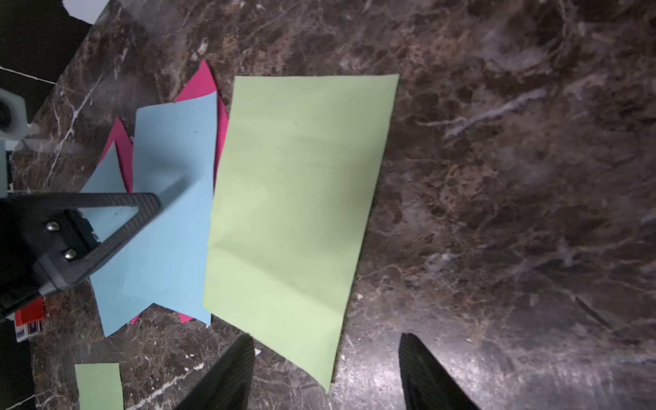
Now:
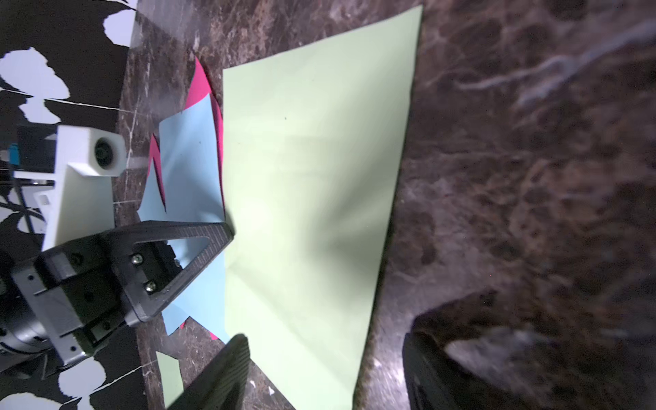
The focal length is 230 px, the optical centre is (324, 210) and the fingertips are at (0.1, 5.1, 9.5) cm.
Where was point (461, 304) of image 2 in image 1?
[415, 244]
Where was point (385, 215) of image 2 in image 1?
[370, 193]
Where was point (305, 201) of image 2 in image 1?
[307, 183]
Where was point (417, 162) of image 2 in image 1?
[392, 162]
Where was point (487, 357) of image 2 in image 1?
[428, 273]
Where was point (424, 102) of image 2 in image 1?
[398, 129]
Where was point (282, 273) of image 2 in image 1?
[279, 241]
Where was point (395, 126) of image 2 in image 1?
[379, 140]
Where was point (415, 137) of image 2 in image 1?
[392, 148]
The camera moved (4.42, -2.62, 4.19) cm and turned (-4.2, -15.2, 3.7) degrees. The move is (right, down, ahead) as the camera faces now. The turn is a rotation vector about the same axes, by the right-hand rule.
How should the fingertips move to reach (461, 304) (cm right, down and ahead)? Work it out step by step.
Same point in image 1: (415, 244)
Lens distortion: small
Without the rotation = (415, 244) rotated by (4.2, 15.2, -3.7) degrees = (497, 222)
Disparity in y = 222 - 304 = -82 px
Pixels from centre = 222 - 210 = 12 px
Depth = (focal length × move down - pixels from centre × move ahead) / disparity = (230 × (-2.62) - 12 × 4.19) / (-82) = (-602.6 - 50.28) / (-82) = -652.88 / (-82) = 8.0 cm
Right of the camera ≈ 4.8 cm
Down from the camera ≈ 3.0 cm
Offset = (right, down, depth) - fingertips = (4.8, 3.0, 8.0) - (0.1, 5.1, 9.5) = (4.7, -2.1, -1.5) cm
Would the fingertips close on that exact spot? no
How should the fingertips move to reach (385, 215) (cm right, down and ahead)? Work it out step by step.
Same point in image 1: (370, 193)
Lens distortion: small
Without the rotation = (370, 193) rotated by (4.2, 15.2, -3.7) degrees = (438, 168)
Disparity in x = 438 - 385 = 53 px
Pixels from centre = 438 - 324 = 114 px
Depth = (focal length × move right - pixels from centre × move ahead) / disparity = (230 × 4.42 - 114 × 4.19) / 53 = (1016.6 - 477.66) / 53 = 538.94 / 53 = 10.2 cm
Right of the camera = (x - centre x) × depth / focal length = (385 - 324) × 10.2 / 230 = 2.7 cm
Down from the camera = (y - centre y) × depth / focal length = (215 - 210) × 10.2 / 230 = 0.2 cm
Offset = (right, down, depth) - fingertips = (2.7, 0.2, 10.2) - (0.1, 5.1, 9.5) = (2.6, -4.9, 0.7) cm
Would the fingertips close on that exact spot? no
